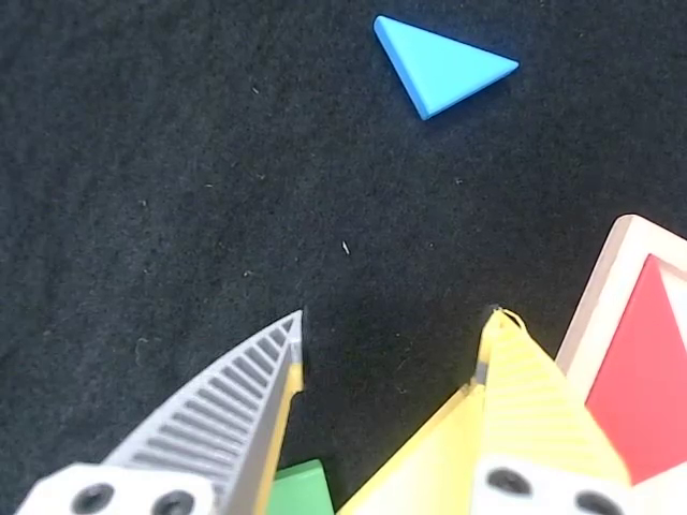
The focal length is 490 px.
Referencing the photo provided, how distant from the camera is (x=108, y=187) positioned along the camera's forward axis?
0.145 m

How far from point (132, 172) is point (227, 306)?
49 mm

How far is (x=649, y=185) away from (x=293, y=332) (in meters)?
0.132

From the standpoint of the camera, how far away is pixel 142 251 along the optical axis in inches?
5.75

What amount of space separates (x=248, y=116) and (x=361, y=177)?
4.0 cm

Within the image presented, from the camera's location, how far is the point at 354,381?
15.3 cm

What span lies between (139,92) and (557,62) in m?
0.134

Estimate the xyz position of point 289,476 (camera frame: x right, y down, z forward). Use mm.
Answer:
(-12, 65, 142)

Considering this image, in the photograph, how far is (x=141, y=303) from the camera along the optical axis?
0.478 ft

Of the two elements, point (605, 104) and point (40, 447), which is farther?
point (605, 104)

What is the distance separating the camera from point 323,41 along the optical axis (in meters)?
0.154

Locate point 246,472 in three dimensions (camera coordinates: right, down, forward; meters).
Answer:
(-0.015, 0.038, 0.083)

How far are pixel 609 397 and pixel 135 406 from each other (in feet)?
0.474

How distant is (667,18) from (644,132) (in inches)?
1.65

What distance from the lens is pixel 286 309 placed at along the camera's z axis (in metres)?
0.151

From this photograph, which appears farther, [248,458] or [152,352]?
[152,352]

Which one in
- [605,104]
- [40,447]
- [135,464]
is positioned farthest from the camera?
[605,104]

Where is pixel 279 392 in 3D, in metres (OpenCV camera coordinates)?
(-0.011, 0.031, 0.106)

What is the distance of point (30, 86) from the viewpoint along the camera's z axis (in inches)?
5.66

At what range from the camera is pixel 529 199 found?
160 mm

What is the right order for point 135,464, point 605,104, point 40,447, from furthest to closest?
1. point 605,104
2. point 40,447
3. point 135,464

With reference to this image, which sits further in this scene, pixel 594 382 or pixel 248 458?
pixel 594 382

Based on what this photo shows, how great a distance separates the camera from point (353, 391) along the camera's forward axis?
0.501ft
